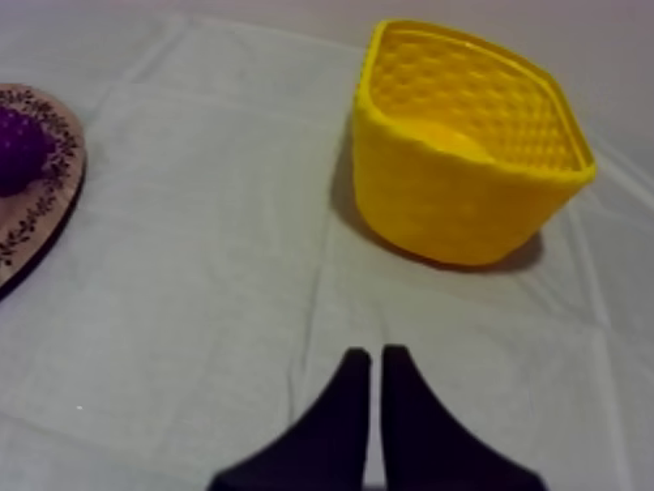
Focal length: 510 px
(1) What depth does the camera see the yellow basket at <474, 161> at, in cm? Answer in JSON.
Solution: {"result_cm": 29.7}
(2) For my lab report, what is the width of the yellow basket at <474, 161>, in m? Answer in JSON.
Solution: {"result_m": 0.158}
